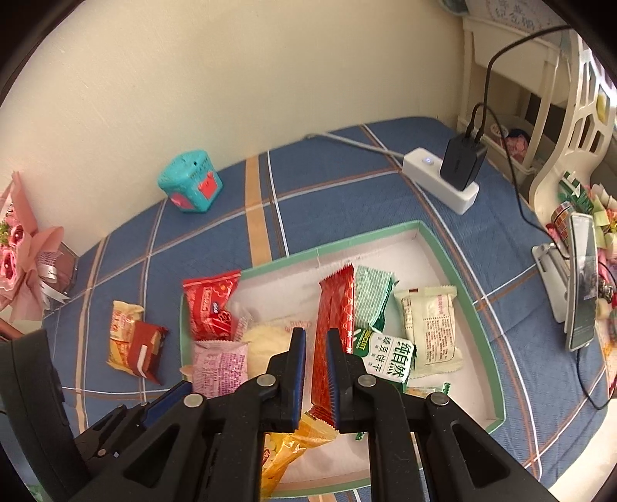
Which one is less deep in the scene, pixel <255, 201> or pixel <385, 283>? Reply in plain English.
Pixel <385, 283> is nearer.
Pixel <391, 241> closer than pixel <280, 107>? Answer yes or no.
Yes.
how far is it pixel <391, 241> to pixel <380, 124>
Roughly is fine. Reply in plain English.
Just about 31 cm.
Does the camera see pixel <206, 258> at a greater distance than pixel <216, 394>? Answer yes or no.
Yes.
If I'm looking through this camera, how far away is pixel <380, 124>? Roughly is fine. Reply in plain English.
Around 40 cm.
